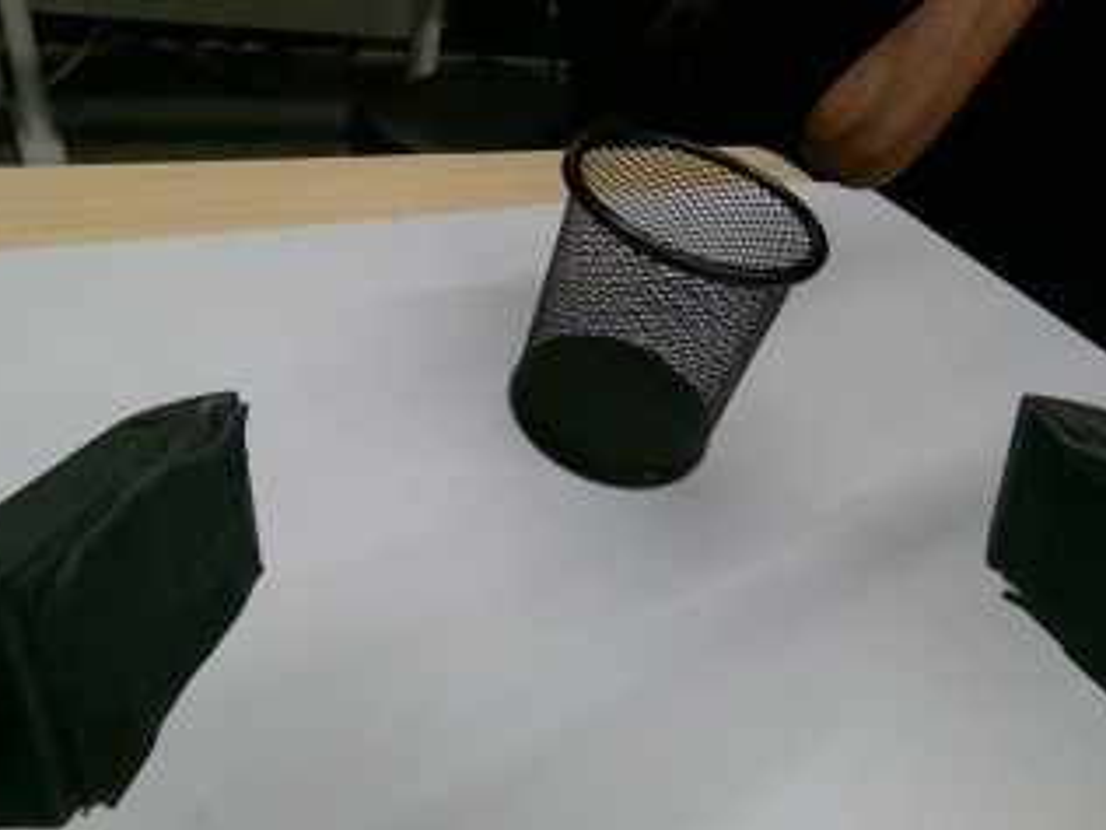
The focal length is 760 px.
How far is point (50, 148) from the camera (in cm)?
137.7
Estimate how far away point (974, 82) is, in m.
0.200
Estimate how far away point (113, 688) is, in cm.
6.6
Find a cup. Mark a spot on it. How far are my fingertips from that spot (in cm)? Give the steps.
Where the fingertips would meet: pixel (641, 434), depth ~ 11.2 cm
Cup: pixel (680, 330), depth ~ 23.5 cm
Ahead = object depth - fingertip depth = 23.5 - 11.2 = 12.3 cm
Right of the fingertips ~ 2.3 cm
Down from the fingertips ~ -3.0 cm
Straight-line distance = sqrt(ahead**2 + right**2 + down**2) = sqrt(12.3**2 + 2.3**2 + (-3.0)**2) = 12.9 cm
